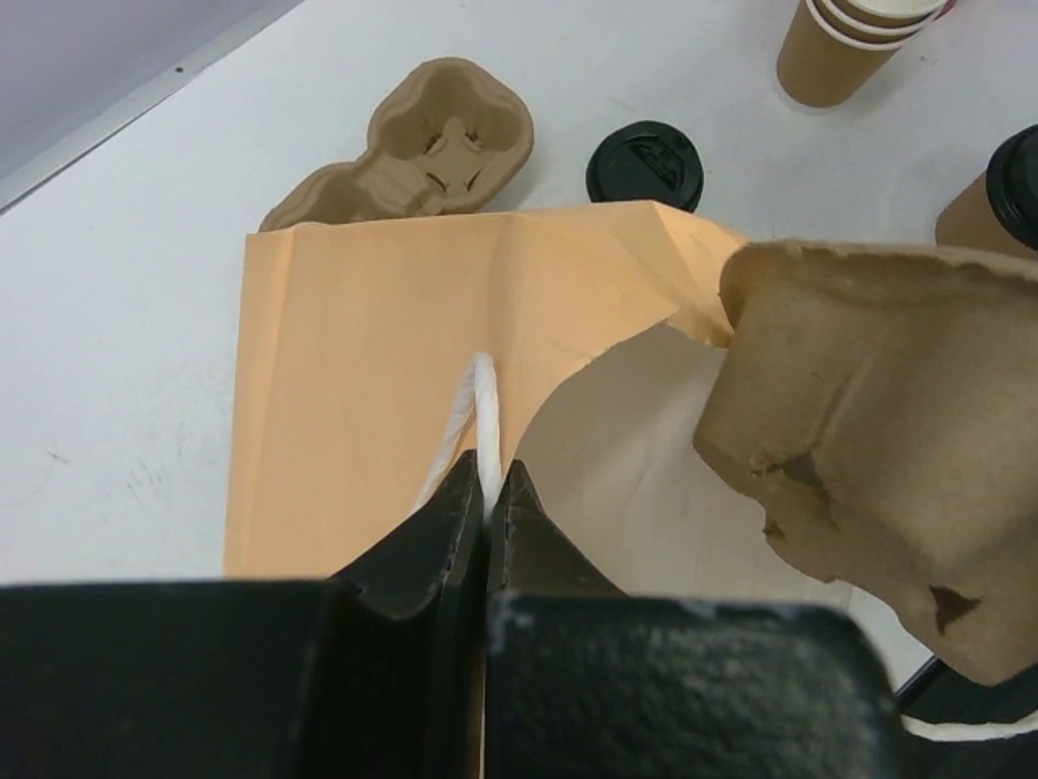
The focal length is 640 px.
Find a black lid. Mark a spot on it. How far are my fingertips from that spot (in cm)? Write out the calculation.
Where the fingertips would meet: at (494, 470), depth ~ 14.9 cm
Black lid: at (646, 161), depth ~ 48.5 cm
Ahead = object depth - fingertip depth = 48.5 - 14.9 = 33.6 cm
Right of the fingertips ~ 10.5 cm
Down from the fingertips ~ -19.6 cm
Distance = sqrt(ahead**2 + right**2 + down**2) = sqrt(33.6**2 + 10.5**2 + (-19.6)**2) = 40.3 cm
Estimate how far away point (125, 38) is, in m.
0.49
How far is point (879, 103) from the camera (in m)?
0.51
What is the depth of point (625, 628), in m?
0.03
